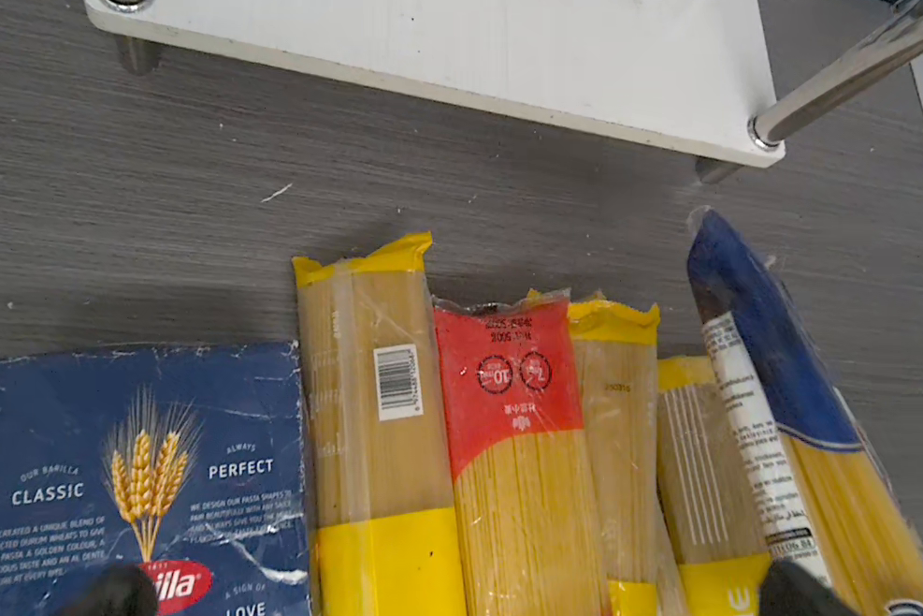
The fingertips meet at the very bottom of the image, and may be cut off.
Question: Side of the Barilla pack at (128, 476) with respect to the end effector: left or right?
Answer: From what I can see, left.

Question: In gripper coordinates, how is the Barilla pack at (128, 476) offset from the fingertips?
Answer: It's 13.7 cm to the left, 11.9 cm down and 14.0 cm forward in the gripper's frame.

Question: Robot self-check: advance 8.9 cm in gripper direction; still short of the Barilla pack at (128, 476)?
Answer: Yep

